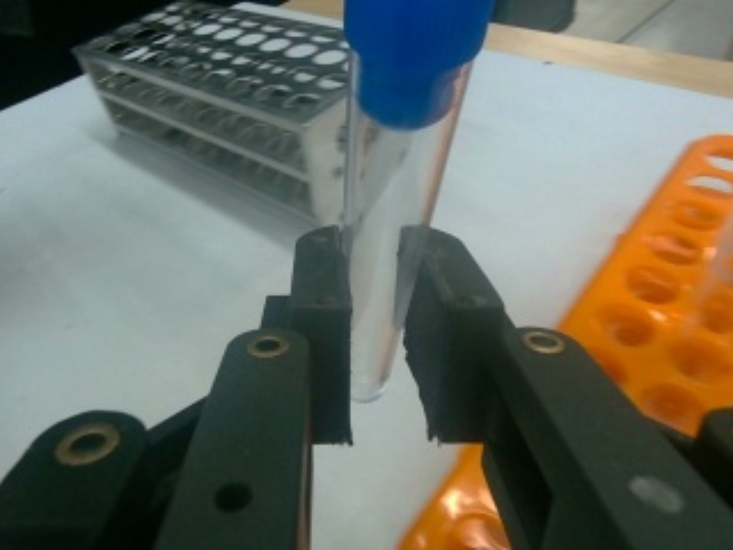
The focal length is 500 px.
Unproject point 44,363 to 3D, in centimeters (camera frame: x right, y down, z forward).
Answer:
(-16.4, 4.5, 24.4)

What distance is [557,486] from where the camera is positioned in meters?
0.058

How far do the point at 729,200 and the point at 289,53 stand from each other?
23.4 centimetres

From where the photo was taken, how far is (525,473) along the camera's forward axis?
0.234 ft

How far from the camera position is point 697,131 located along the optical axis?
1.061 ft

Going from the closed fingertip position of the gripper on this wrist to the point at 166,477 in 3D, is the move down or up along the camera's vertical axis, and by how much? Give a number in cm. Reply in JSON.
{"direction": "down", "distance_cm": 2.0}

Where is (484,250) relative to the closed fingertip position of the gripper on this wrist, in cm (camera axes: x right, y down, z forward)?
(6.0, -1.9, 15.6)

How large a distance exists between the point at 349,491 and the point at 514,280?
13.0cm

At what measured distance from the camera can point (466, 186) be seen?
30.8cm

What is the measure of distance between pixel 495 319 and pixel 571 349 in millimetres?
12

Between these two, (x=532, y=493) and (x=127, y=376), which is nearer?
(x=532, y=493)

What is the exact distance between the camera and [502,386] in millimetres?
75

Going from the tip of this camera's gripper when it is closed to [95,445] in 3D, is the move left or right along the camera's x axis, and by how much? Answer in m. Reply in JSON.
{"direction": "left", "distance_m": 0.035}

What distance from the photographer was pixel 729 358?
157 millimetres

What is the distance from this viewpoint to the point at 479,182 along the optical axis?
31.1 centimetres

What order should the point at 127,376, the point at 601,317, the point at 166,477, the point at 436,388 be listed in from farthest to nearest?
the point at 127,376, the point at 601,317, the point at 436,388, the point at 166,477

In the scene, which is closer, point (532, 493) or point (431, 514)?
point (532, 493)

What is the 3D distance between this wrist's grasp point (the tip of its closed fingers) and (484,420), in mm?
38

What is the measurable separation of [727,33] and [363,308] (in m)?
2.424

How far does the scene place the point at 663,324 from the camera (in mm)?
168

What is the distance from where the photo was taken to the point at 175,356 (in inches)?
9.45

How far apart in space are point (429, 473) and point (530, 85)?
0.310 metres

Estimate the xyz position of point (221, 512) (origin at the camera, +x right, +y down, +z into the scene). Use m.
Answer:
(-0.014, 0.023, 0.047)

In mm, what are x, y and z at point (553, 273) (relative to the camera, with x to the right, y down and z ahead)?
(93, -1, 253)

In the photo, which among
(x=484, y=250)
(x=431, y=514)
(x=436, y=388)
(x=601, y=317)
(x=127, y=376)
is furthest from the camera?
(x=484, y=250)

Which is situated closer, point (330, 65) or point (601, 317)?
point (601, 317)

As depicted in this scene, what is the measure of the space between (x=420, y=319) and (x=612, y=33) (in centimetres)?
225.2
